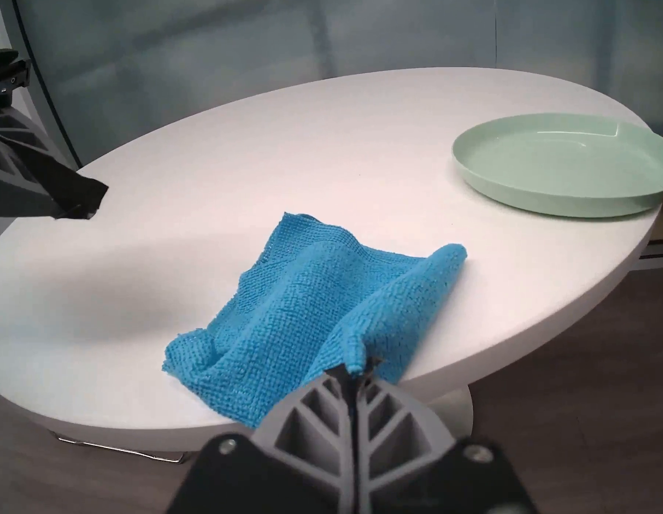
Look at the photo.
The distance separating the napkin at pixel (x=313, y=309) and point (x=490, y=251) is roughly 12 cm.
When the napkin at pixel (x=313, y=309) and point (x=490, y=251) are compared by camera distance, the farther is point (x=490, y=251).
The distance between the lens and point (x=351, y=378) is 10 cm.
In this image, the depth of point (x=416, y=223) is roughly 25 cm.
Of point (x=451, y=285) and point (x=469, y=241), the lower depth value goes to point (x=451, y=285).
